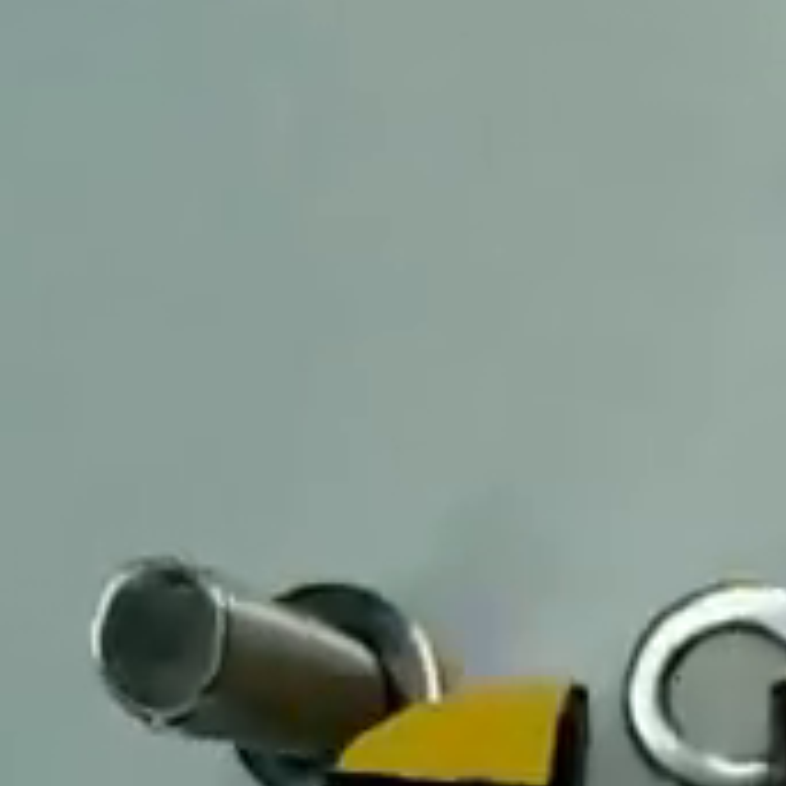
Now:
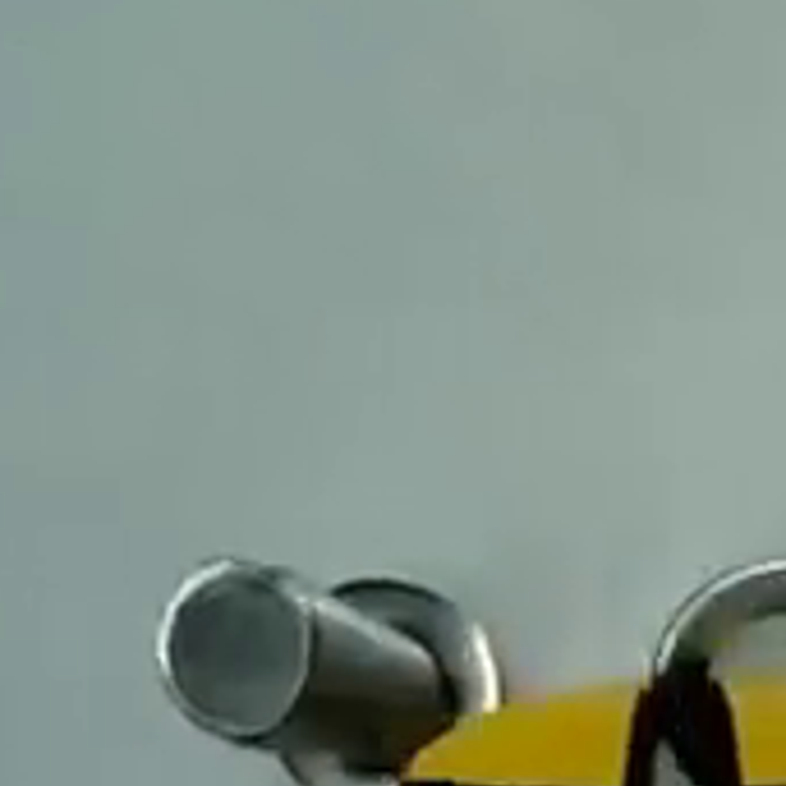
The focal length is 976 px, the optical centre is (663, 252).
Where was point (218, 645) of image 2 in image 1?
[142, 635]
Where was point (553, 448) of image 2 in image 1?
[477, 450]
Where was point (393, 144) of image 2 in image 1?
[309, 180]
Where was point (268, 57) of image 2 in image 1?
[189, 110]
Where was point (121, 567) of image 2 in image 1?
[87, 603]
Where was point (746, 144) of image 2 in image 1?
[642, 144]
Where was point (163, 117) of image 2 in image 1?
[95, 177]
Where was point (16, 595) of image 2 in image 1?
out of view
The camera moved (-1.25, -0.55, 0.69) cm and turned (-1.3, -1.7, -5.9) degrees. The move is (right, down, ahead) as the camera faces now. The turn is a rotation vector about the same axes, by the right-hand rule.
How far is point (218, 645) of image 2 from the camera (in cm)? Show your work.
In image 1: (142, 635)
Lens distortion: too large to triangulate
Depth by eye ≈ 8.1 cm
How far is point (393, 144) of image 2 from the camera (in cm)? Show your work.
In image 1: (309, 180)
Lens distortion: too large to triangulate
Depth by eye ≈ 19.4 cm
